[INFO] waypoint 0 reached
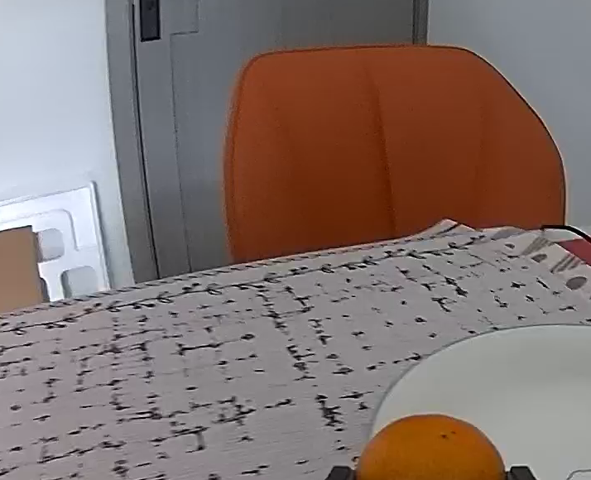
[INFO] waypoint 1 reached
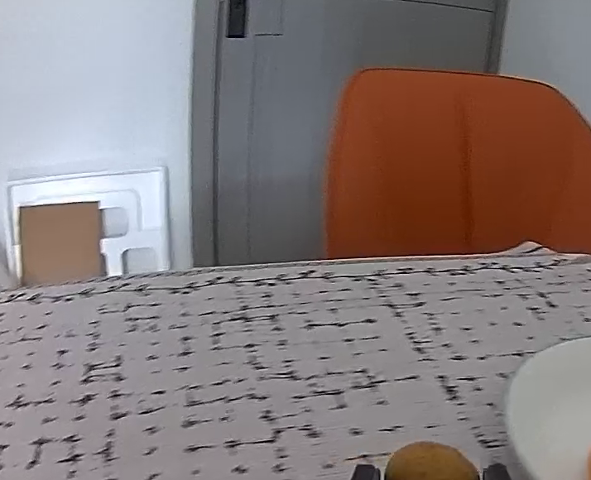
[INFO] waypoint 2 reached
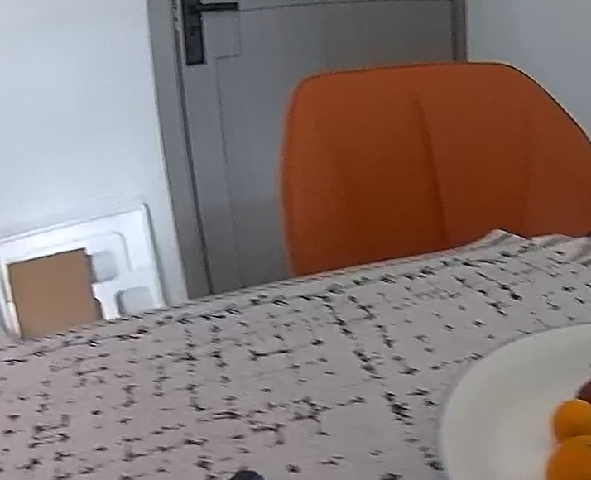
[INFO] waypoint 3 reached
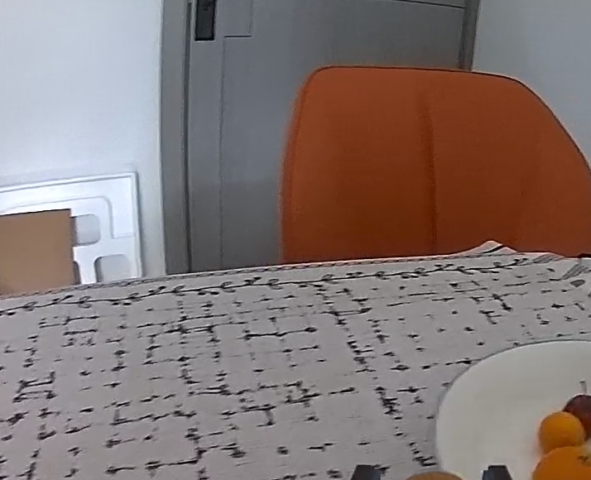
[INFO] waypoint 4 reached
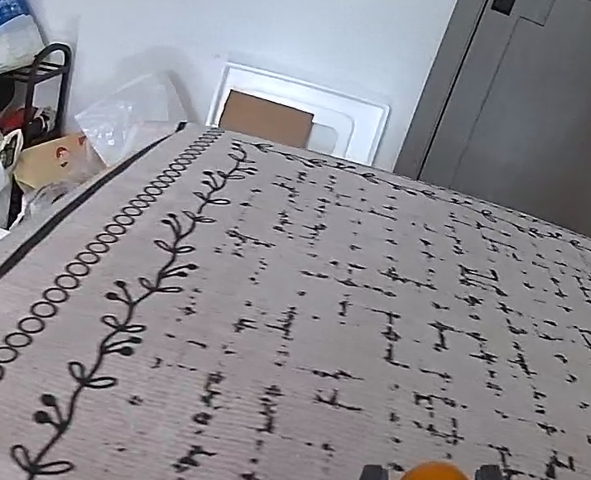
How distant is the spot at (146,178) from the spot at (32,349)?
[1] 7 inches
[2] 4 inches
[1] 7 inches
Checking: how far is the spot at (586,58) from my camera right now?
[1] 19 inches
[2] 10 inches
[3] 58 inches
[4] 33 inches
[3] 58 inches
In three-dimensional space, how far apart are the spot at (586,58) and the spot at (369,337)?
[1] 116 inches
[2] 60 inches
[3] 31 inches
[2] 60 inches
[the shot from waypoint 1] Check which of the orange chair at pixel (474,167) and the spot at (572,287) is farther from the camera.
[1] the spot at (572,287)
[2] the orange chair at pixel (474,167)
[2] the orange chair at pixel (474,167)
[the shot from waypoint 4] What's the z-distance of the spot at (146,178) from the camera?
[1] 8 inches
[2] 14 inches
[2] 14 inches
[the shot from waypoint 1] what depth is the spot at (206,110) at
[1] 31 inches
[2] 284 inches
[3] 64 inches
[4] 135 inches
[3] 64 inches
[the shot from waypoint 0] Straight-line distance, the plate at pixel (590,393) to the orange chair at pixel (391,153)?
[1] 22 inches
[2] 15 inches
[1] 22 inches
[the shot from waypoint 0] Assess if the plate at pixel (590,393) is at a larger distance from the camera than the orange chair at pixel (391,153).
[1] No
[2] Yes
[1] No
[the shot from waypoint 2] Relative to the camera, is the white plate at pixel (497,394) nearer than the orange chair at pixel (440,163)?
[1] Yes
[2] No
[1] Yes
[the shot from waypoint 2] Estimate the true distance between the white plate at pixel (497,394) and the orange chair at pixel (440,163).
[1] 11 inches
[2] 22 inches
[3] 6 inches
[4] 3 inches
[2] 22 inches
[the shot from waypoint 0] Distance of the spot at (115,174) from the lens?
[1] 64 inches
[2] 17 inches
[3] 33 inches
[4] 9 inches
[1] 64 inches
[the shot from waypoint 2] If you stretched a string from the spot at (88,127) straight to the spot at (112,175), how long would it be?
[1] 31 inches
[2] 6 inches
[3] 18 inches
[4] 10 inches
[2] 6 inches
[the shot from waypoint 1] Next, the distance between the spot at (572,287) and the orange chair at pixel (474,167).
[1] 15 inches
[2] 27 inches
[1] 15 inches
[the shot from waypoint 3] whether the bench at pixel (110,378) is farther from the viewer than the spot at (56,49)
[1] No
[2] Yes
[1] No
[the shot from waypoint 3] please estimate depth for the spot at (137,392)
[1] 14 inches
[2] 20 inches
[1] 14 inches
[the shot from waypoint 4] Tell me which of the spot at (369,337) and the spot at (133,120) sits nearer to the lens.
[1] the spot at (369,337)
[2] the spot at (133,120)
[1] the spot at (369,337)
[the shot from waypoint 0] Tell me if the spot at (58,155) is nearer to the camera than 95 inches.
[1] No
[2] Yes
[2] Yes
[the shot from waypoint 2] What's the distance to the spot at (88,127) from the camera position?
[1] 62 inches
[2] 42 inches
[1] 62 inches
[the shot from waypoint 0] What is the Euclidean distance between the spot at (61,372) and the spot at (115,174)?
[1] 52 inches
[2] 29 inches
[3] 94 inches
[1] 52 inches
